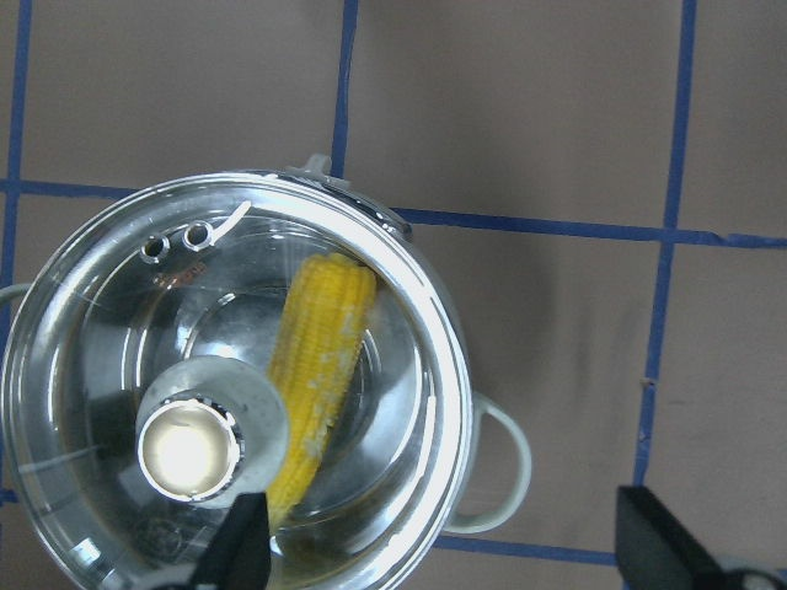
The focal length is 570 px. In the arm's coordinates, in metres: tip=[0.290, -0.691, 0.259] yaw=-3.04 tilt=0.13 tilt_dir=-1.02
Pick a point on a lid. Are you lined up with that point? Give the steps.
Lid: pixel (174, 282)
Where the gripper would land: (436, 415)
Error right in the image ≈ -0.160 m
Error up in the image ≈ 0.074 m
Image right, in the arm's axes = (cos(yaw), sin(yaw)) = (cos(-3.04), sin(-3.04)) = (-0.995, -0.101)
Image up, in the arm's axes = (-sin(yaw), cos(yaw)) = (0.101, -0.995)
Move = error right × image right + error up × image up = -0.160 × (-0.995, -0.101) + 0.074 × (0.101, -0.995) = (0.167, -0.057) m
Target = tip + move = (0.290, -0.691) + (0.167, -0.057) = (0.457, -0.748) m
Distance to move = √(0.167² + (-0.057)²) = 0.176 m
Lined up (within 0.02 m)? 0.176 ≥ 0.02, so no
